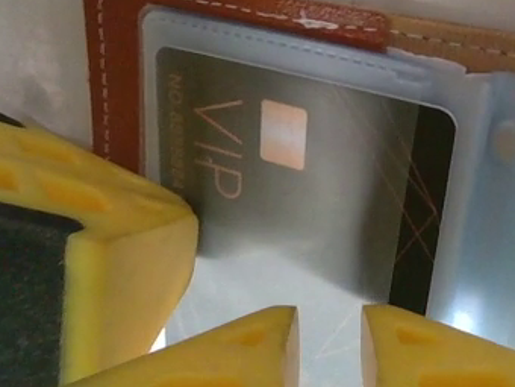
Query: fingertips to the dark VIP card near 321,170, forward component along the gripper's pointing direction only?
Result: 0.6 inches or so.
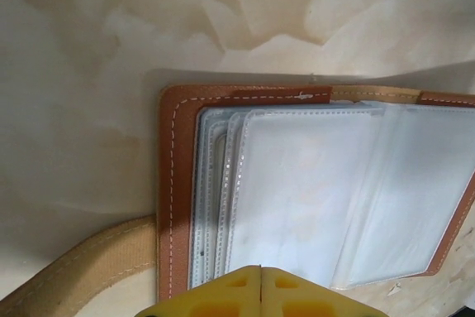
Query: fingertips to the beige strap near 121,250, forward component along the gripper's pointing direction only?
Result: 0.3 inches or so.
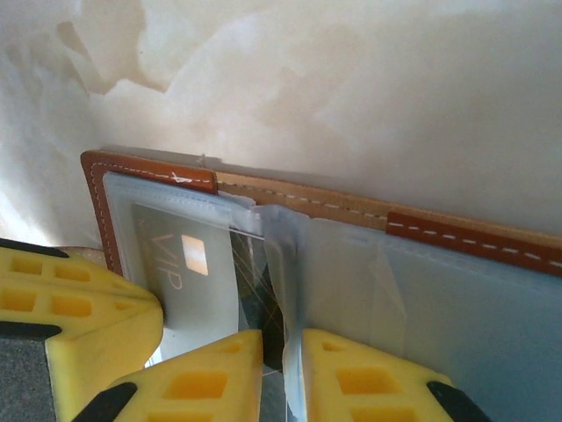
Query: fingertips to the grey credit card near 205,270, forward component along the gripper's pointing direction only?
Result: 0.6 inches or so.
